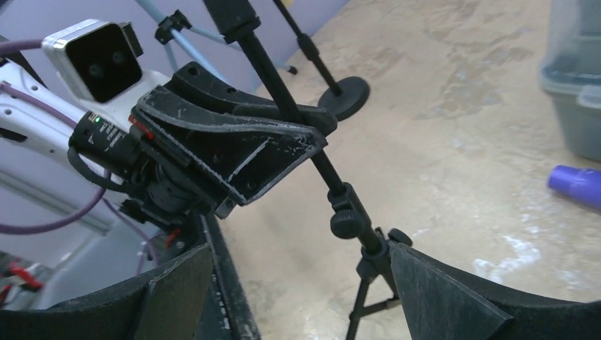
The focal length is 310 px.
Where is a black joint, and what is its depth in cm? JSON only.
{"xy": [176, 21], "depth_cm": 53.7}
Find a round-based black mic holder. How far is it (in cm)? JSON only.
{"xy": [343, 103], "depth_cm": 56.7}
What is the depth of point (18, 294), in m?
0.91
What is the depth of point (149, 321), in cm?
8.3
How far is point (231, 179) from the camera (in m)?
0.21
